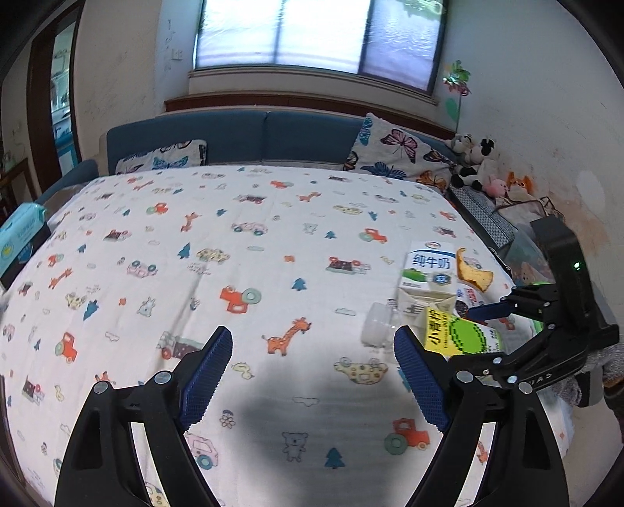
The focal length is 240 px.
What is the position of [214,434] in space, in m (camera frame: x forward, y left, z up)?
(0.145, 0.077, -0.135)

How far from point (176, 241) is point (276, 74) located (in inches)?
70.41

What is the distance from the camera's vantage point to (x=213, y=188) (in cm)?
42.2

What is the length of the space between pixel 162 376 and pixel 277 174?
0.490 m

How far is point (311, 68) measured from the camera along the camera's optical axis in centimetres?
139.5

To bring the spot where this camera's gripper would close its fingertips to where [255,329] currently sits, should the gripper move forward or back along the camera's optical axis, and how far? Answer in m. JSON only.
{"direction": "forward", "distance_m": 0.094}

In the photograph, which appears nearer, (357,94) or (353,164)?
(353,164)

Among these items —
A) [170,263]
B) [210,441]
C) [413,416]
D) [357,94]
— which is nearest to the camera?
[210,441]

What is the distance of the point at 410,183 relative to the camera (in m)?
0.578

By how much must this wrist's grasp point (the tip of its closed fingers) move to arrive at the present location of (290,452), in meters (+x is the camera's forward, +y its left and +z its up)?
(0.014, 0.016, -0.110)

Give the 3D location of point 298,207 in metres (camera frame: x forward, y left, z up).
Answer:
(0.399, 0.022, 0.098)

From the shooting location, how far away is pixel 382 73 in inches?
57.62

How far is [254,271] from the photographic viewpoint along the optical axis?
0.282 metres

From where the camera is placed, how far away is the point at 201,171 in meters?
0.481

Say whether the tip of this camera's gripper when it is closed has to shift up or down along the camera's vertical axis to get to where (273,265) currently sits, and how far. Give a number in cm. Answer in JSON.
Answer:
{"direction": "up", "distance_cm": 3.5}

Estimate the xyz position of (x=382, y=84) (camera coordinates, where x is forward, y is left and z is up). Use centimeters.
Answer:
(146.8, -57.1, 145.8)

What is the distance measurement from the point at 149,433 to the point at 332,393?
170mm

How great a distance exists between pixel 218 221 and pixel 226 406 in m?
0.268

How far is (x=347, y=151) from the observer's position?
1.154 metres

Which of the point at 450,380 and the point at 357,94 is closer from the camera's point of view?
the point at 450,380

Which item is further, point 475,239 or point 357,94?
point 357,94

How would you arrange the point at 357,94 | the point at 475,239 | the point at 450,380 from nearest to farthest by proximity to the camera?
1. the point at 450,380
2. the point at 475,239
3. the point at 357,94

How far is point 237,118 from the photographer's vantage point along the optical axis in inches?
40.82

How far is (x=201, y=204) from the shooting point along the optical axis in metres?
0.379

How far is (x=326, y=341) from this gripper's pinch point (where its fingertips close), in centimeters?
10.4

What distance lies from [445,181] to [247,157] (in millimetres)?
1105

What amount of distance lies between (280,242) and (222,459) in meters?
0.267
